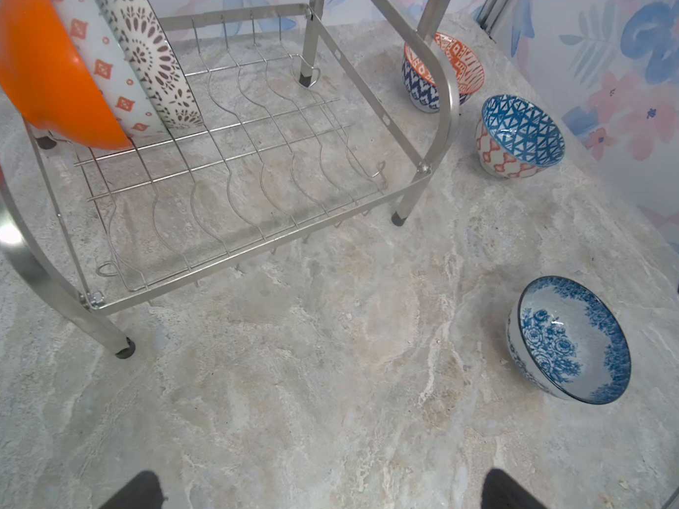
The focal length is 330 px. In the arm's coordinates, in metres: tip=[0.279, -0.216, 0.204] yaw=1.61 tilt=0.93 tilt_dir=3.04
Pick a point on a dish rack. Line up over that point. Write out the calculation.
Dish rack: pixel (4, 230)
Spot straight below the gripper: (272, 478)
Error right in the picture ≈ -0.144 m
Error up in the picture ≈ 0.103 m
Picture right, in the arm's axes = (cos(yaw), sin(yaw)) = (cos(1.61), sin(1.61)) = (-0.039, 0.999)
Picture up, in the arm's axes = (-sin(yaw), cos(yaw)) = (-0.999, -0.039)
Move = error right · picture right + error up · picture up = -0.144 · (-0.039, 0.999) + 0.103 · (-0.999, -0.039) = (-0.097, -0.148) m
Goal = tip + move = (0.279, -0.216) + (-0.097, -0.148) = (0.182, -0.364) m
Length of the move = √((-0.097)² + (-0.148)²) = 0.177 m
Already lined up (within 0.02 m)? 0.177 ≥ 0.02, so no
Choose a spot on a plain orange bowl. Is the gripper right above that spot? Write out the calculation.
Plain orange bowl: pixel (51, 81)
Spot straight below the gripper: (272, 478)
Error right in the picture ≈ -0.170 m
Error up in the picture ≈ 0.226 m
Picture right, in the arm's axes = (cos(yaw), sin(yaw)) = (cos(1.61), sin(1.61)) = (-0.039, 0.999)
Picture up, in the arm's axes = (-sin(yaw), cos(yaw)) = (-0.999, -0.039)
Move = error right · picture right + error up · picture up = -0.170 · (-0.039, 0.999) + 0.226 · (-0.999, -0.039) = (-0.219, -0.179) m
Goal = tip + move = (0.279, -0.216) + (-0.219, -0.179) = (0.060, -0.395) m
Length of the move = √((-0.219)² + (-0.179)²) = 0.283 m
Lined up (within 0.02 m)? 0.283 ≥ 0.02, so no
